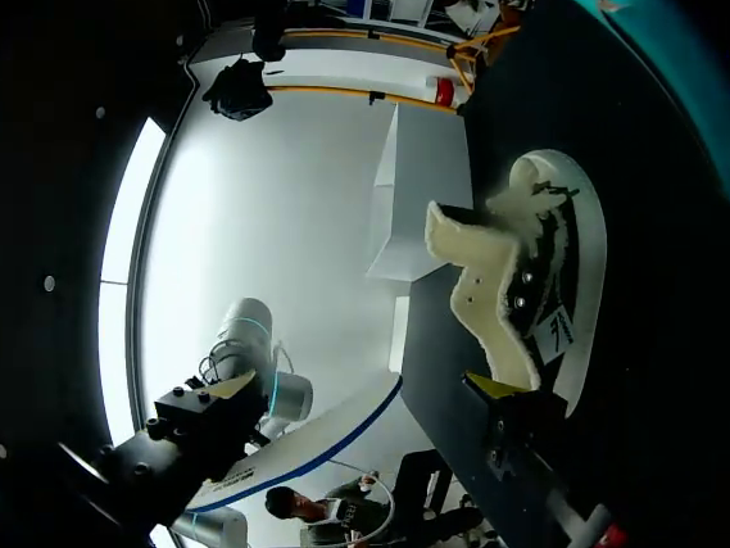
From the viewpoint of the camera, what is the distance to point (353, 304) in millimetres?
1682

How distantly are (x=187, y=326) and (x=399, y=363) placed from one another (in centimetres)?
142.9

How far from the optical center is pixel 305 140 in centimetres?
171.3

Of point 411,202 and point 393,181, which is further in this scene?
point 393,181

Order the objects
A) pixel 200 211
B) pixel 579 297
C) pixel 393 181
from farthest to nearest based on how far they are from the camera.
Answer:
1. pixel 200 211
2. pixel 393 181
3. pixel 579 297

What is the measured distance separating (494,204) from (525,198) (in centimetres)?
2.6

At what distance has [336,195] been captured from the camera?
1.72m

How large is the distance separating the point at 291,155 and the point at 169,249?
111.5cm

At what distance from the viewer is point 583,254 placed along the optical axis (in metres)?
0.15

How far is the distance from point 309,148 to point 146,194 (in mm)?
1306

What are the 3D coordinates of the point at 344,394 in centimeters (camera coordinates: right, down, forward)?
(-13.2, 77.7, 161.9)

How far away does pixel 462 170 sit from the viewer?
0.44 metres

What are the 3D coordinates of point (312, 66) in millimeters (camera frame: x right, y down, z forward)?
(-418, -1688, 1680)

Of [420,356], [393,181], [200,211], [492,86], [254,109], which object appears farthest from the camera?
[200,211]

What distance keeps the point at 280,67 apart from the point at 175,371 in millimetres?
2500

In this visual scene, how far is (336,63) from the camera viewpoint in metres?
1.66

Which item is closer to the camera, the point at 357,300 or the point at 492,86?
the point at 492,86

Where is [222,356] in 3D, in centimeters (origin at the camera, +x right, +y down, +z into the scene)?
(-20.0, 11.4, 32.9)

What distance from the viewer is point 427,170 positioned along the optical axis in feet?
1.41

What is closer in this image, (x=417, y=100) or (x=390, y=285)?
(x=417, y=100)

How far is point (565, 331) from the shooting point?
154mm

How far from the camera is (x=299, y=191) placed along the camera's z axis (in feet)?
5.57

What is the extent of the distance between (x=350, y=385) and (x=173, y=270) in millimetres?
1481
